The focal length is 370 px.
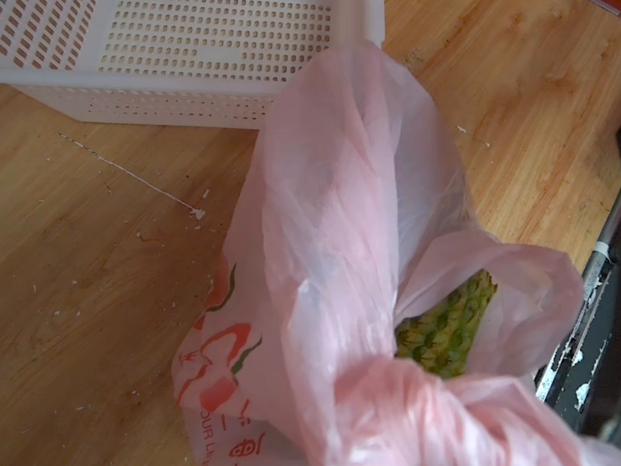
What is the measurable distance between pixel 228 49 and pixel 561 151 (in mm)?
399

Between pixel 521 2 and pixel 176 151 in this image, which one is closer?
pixel 176 151

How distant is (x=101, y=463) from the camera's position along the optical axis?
12.24 inches

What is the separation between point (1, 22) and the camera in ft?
1.174

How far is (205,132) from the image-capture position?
41.0cm

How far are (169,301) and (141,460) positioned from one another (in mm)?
118

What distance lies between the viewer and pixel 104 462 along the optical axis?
311mm

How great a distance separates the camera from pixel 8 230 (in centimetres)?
38.2

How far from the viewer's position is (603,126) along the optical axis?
0.397m

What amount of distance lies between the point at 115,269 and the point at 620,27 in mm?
672

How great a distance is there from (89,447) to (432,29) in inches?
21.17

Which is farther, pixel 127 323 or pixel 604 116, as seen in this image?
pixel 604 116

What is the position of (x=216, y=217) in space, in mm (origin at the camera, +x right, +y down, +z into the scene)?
(-89, -14, 378)

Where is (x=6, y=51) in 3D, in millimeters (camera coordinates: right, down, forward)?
(-262, -149, 360)

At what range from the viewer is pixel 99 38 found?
0.450m

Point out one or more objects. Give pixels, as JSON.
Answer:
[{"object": "knot", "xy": [393, 394]}, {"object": "plastic bag", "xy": [337, 234]}, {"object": "pineapple", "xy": [446, 325]}]

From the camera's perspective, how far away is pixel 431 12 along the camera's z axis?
0.466m

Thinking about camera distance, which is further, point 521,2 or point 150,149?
point 521,2
